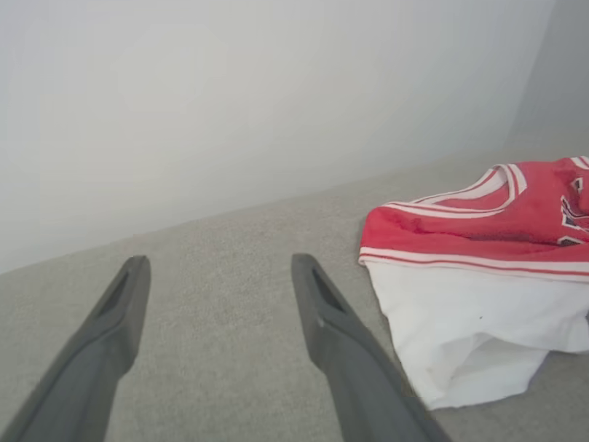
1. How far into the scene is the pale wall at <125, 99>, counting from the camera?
16.4 inches
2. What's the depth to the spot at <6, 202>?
16.5 inches
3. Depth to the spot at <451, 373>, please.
9.6 inches
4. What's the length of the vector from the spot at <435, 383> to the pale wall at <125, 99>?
16.9 inches
